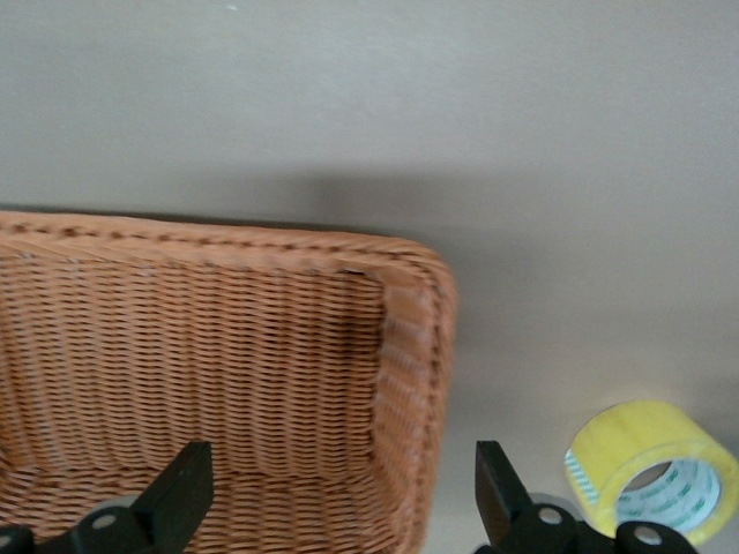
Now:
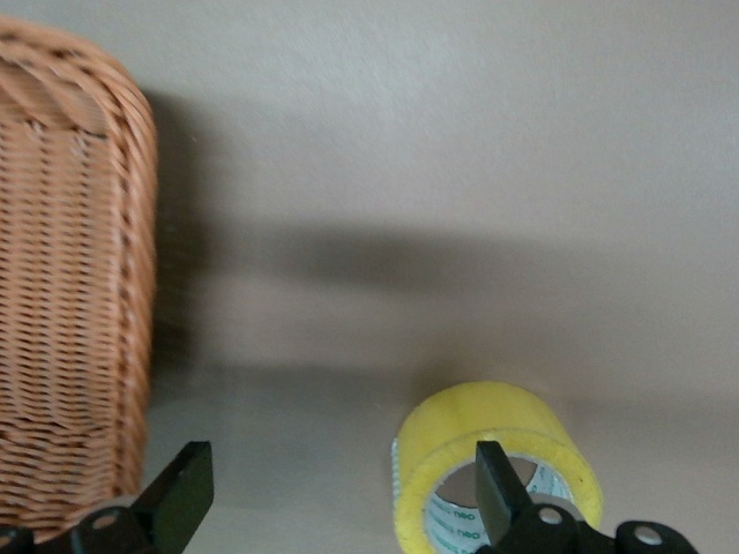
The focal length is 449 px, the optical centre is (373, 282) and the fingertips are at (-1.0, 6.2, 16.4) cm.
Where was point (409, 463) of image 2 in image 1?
[599, 472]
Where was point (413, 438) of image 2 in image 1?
[595, 453]
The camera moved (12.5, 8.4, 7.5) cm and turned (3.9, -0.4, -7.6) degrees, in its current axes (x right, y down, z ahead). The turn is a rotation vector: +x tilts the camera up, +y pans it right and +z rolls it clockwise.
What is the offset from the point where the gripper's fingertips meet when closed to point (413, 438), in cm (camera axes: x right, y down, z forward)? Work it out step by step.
In image 1: (595, 453)
Lens distortion: small
Without the rotation = (595, 453) rotated by (-3.9, 0.4, 7.6) degrees = (578, 519)
Disparity in x = 578 - 413 = 165 px
Pixels from centre = 578 - 373 = 205 px
Depth = (focal length * move right - pixels from centre * move ahead) / disparity = (449 * 12.5 - 205 * 7.5) / 165 = (5612.5 - 1537.5) / 165 = 4075 / 165 = 24.7 cm
Right of the camera = (x - centre x) * depth / focal length = (413 - 373) * 24.7 / 449 = 2.2 cm
Down from the camera = (y - centre y) * depth / focal length = (438 - 282) * 24.7 / 449 = 8.6 cm
From the fingertips = (right, down, depth) - fingertips = (2.2, 8.6, 24.7) - (-1.0, 6.2, 16.4) = (3.2, 2.4, 8.3) cm
Between the fingers? no
